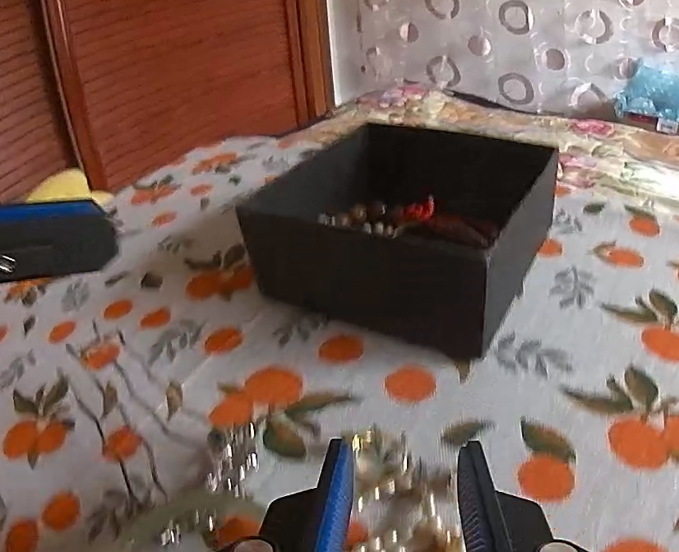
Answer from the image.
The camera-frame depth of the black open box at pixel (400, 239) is 7.7 in.
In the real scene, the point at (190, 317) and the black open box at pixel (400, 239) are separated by 5.2 in, point to point.
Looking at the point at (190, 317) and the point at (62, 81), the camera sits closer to the point at (190, 317).
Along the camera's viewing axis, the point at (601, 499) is 5.8 in out.
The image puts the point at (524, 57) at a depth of 72.9 in.
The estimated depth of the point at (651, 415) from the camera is 6.7 in.
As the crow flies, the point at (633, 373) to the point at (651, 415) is 1.0 in.
